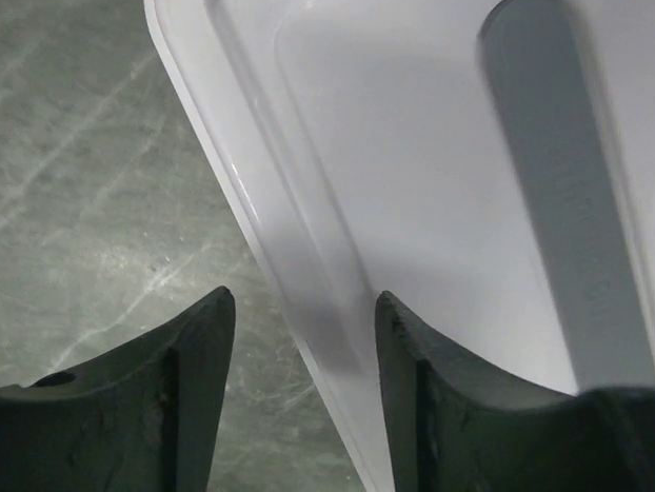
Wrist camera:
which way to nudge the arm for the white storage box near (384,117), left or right Right.
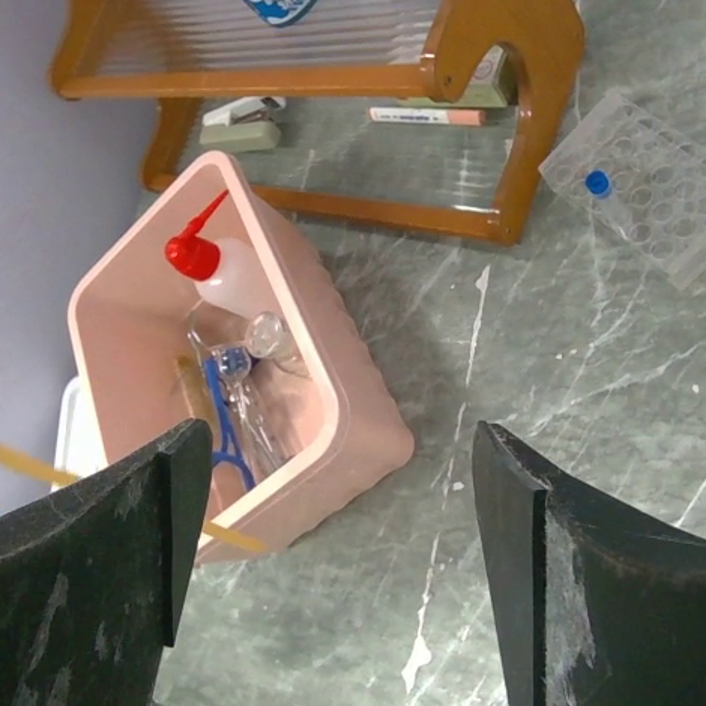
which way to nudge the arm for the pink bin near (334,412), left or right Left.
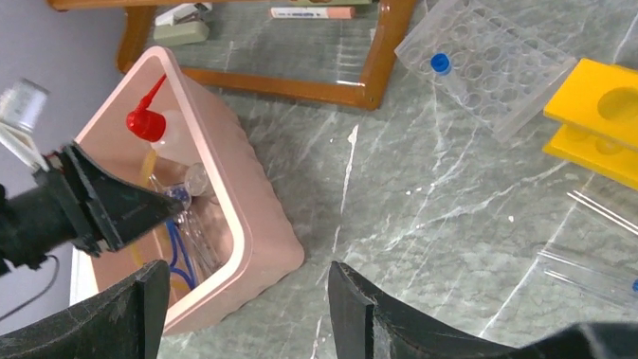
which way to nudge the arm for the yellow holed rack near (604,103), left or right Right.
